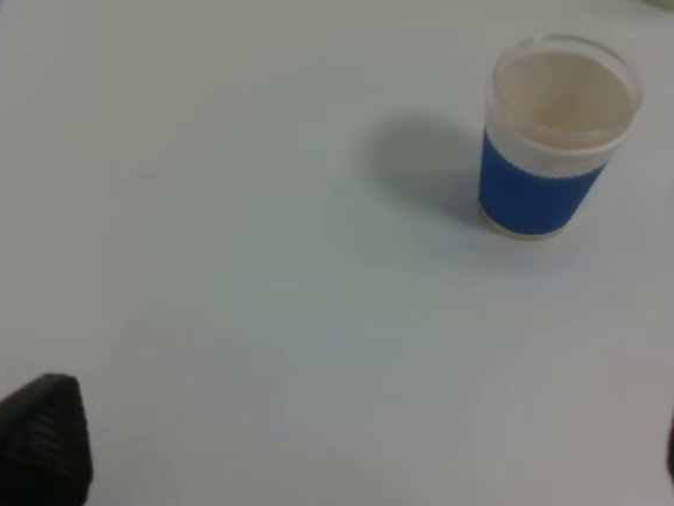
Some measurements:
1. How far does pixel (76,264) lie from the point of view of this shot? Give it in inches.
It's roughly 15.1 in from the lens.
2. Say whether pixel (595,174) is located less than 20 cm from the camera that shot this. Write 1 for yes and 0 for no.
0
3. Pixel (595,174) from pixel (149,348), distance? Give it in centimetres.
approx 23.3 cm
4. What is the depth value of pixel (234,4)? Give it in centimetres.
Maybe 51.9 cm.
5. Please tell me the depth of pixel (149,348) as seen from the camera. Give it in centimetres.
Maybe 35.1 cm.
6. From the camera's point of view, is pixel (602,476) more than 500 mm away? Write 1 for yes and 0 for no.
0
